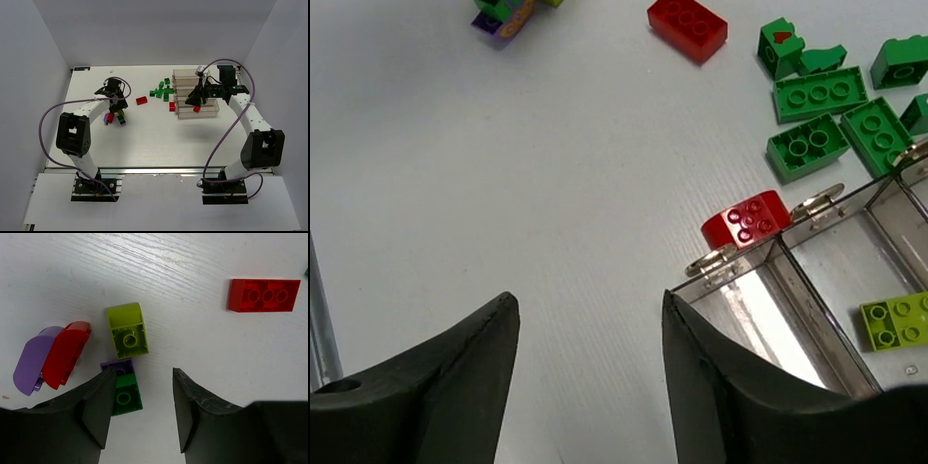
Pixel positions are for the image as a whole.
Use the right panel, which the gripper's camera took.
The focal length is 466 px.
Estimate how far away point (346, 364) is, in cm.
39.7
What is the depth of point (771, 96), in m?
0.374
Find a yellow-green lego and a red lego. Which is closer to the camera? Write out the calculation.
Yellow-green lego: pixel (904, 321), depth ~ 29.6 cm
Red lego: pixel (746, 219), depth ~ 33.4 cm
Depths: 29.6 < 33.4
Answer: yellow-green lego
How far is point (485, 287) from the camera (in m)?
0.387
